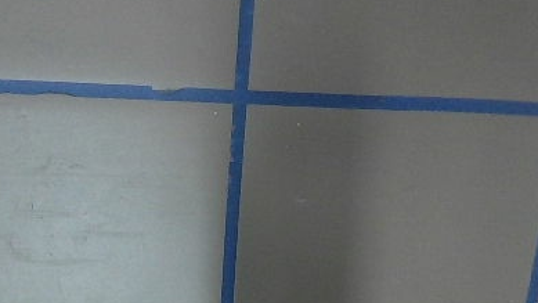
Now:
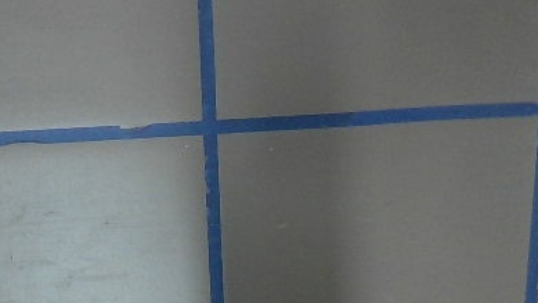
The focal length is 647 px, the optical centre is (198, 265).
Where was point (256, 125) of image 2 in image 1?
[286, 99]
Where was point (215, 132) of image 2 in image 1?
[245, 102]
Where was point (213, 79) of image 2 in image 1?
[249, 49]
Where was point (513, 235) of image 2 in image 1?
[523, 232]
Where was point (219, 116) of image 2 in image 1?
[251, 87]
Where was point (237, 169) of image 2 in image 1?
[262, 141]
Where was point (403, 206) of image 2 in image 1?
[419, 193]
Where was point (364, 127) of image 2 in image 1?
[391, 112]
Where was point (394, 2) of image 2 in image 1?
out of view
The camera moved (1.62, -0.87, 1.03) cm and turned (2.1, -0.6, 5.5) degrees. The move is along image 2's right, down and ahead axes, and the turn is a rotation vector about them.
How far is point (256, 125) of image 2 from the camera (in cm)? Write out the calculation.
In image 1: (286, 99)
Lens distortion: small
Without the rotation = (286, 99) rotated by (-2.1, 0.6, -5.5) degrees = (277, 116)
Shift in x = 277 - 256 = 21 px
Pixels from centre = 277 - 198 = 79 px
Depth = (focal length * move right - pixels from centre * move ahead) / shift = (647 * 1.62 - 79 * 1.03) / 21 = (1048.14 - 81.37) / 21 = 966.77 / 21 = 46.0 cm
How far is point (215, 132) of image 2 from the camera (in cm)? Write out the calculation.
In image 1: (245, 102)
Lens distortion: small
Without the rotation = (245, 102) rotated by (-2.1, 0.6, -5.5) degrees = (237, 123)
Shift in x = 237 - 215 = 22 px
Pixels from centre = 237 - 198 = 39 px
Depth = (focal length * move right - pixels from centre * move ahead) / shift = (647 * 1.62 - 39 * 1.03) / 22 = (1048.14 - 40.17) / 22 = 1007.97 / 22 = 45.8 cm
